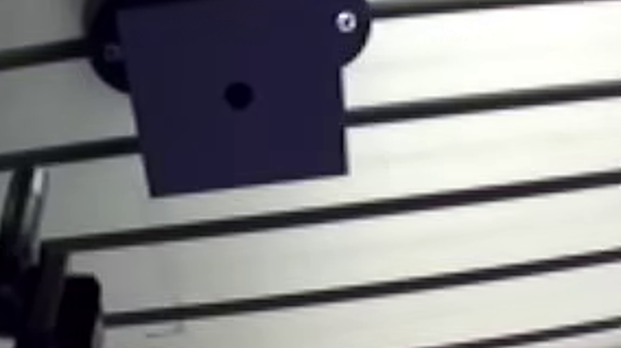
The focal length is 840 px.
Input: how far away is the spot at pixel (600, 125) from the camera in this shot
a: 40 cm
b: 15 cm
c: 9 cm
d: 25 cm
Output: a
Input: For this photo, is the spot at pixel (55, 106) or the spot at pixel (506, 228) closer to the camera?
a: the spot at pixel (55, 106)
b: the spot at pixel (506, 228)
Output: a
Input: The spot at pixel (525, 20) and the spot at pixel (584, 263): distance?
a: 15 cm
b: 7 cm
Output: a
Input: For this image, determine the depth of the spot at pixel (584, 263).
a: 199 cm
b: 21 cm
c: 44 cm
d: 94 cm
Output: c
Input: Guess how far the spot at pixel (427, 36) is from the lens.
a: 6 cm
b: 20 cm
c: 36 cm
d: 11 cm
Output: c
